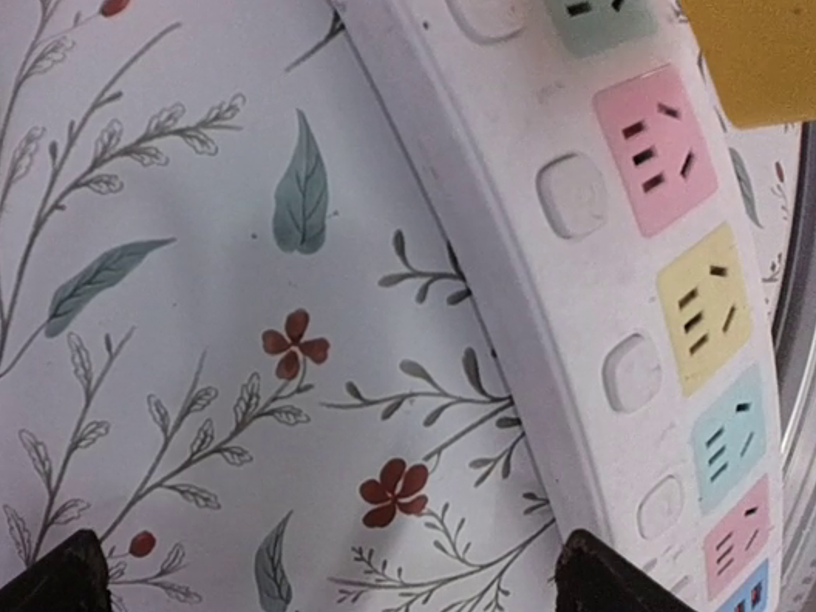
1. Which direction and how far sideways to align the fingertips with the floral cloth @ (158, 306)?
left 38 millimeters
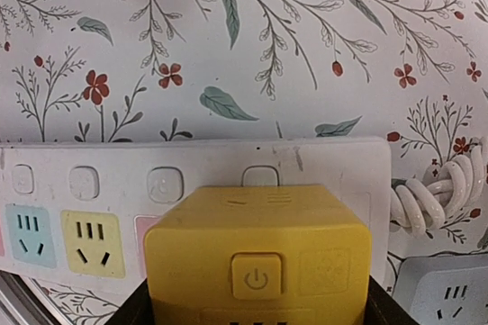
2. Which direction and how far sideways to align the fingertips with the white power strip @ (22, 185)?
left 124 millimeters
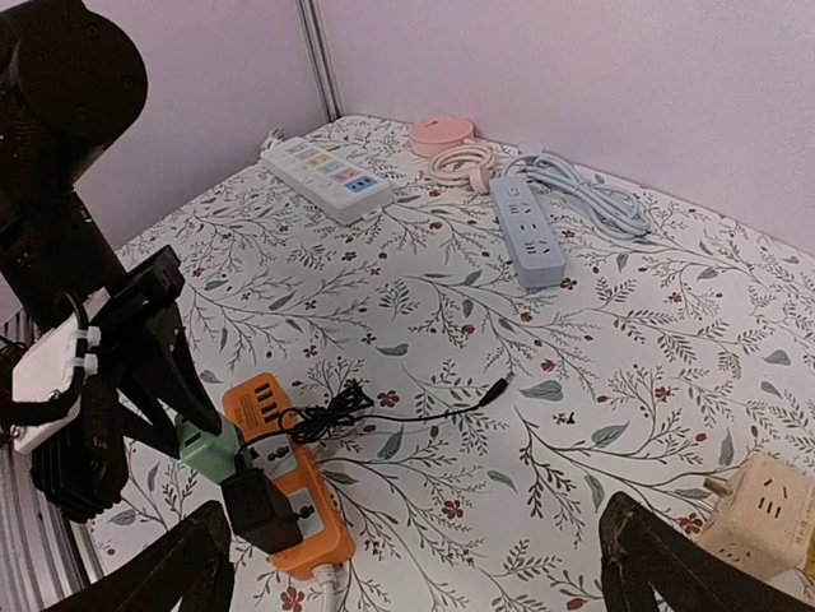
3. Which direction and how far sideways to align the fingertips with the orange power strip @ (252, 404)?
left 120 millimeters
